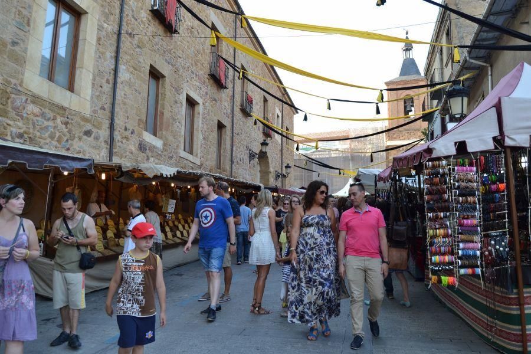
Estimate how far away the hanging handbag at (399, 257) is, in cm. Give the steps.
Endpoints: (398, 247), (398, 270)
True span: about 32.5 cm
Span in the image = 270 - 247 = 23 px
Focal length: about 370 px
Depth = focal length * true span / span in the image = 370 * 32.5 / 23 = 522.8 cm
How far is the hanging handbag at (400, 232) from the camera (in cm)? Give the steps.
Endpoints: (399, 221), (399, 241)
True span: about 28.8 cm
Span in the image = 241 - 221 = 20 px
Depth = focal length * true span / span in the image = 370 * 28.8 / 20 = 532.8 cm
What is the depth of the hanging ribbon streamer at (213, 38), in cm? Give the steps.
Endpoints: (213, 30), (213, 46)
True span: about 30.6 cm
Span in the image = 46 - 30 = 16 px
Depth = focal length * true span / span in the image = 370 * 30.6 / 16 = 707.6 cm
